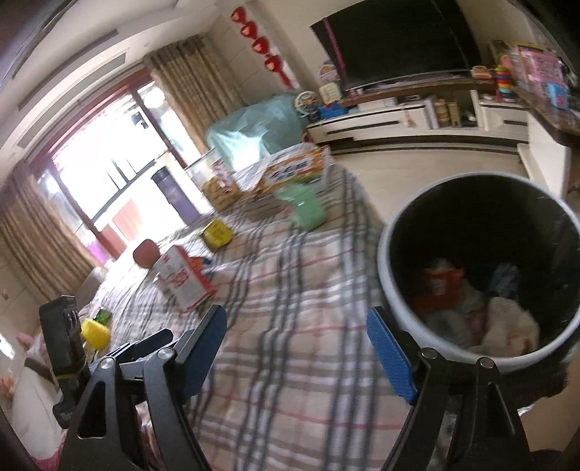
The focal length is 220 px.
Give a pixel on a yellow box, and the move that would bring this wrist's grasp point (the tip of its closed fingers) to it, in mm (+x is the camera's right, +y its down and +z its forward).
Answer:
(216, 234), offset (-133, -60, 236)

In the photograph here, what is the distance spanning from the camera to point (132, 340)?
0.328 meters

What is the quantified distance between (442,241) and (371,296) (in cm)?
12.8

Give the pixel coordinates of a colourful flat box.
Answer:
(294,170)

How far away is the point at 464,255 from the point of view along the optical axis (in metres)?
0.222

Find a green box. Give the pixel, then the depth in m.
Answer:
(301, 206), 0.271 m

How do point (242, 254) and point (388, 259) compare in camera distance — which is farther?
point (242, 254)

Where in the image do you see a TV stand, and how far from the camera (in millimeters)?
(417, 119), 1190 millimeters

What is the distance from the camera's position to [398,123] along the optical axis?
1312 millimetres

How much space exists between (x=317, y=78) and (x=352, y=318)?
2.360 m

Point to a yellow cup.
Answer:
(95, 331)

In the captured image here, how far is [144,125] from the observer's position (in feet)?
8.495

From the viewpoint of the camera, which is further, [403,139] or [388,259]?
[403,139]

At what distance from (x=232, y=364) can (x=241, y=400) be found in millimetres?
40

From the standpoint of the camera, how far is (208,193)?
1.738 ft

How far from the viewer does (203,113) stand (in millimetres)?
2179

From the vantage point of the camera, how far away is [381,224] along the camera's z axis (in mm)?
261

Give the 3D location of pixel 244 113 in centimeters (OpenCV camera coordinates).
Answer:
(-55.3, -149.6, 210.3)

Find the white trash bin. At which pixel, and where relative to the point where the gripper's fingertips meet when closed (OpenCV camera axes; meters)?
(479, 279), offset (0.251, 0.005, 0.097)

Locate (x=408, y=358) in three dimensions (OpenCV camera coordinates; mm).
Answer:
(44, 42, 70)

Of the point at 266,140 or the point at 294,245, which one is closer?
the point at 294,245

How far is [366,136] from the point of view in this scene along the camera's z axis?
62.43 inches

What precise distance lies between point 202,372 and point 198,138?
8.974ft
